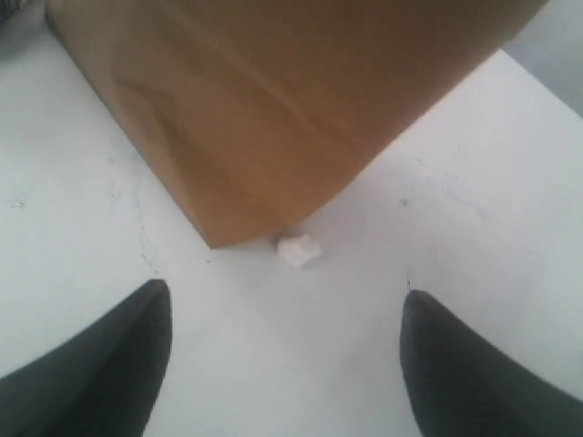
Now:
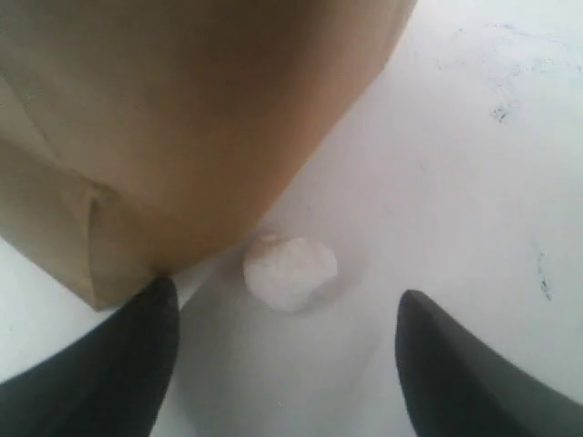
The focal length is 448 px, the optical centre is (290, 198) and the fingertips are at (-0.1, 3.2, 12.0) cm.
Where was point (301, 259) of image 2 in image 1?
[306, 245]
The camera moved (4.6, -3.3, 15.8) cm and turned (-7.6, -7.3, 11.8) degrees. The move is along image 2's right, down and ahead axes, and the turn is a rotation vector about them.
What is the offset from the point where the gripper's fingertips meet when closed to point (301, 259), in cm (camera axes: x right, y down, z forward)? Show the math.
Match in image 1: (306, 245)
Lens distortion: small
Corrected for the turn = (306, 245) rotated by (7.6, 7.3, -11.8) degrees = (366, 176)
Disparity in y = 176 - 259 = -83 px
Pixels from centre = 176 - 198 = -22 px
Depth = (focal length * move down - pixels from centre * move ahead) / disparity = (448 * (-3.3) - (-22) * 15.8) / (-83) = (-1478.4 - (-347.6)) / (-83) = -1130.8 / (-83) = 13.6 cm
Right of the camera = (x - centre x) * depth / focal length = (301 - 290) * 13.6 / 448 = 0.3 cm
Down from the camera = (y - centre y) * depth / focal length = (259 - 198) * 13.6 / 448 = 1.9 cm
Offset = (right, down, depth) - fingertips = (0.3, 1.9, 13.6) - (-0.1, 3.2, 12.0) = (0.4, -1.3, 1.6) cm
Between the fingers? no
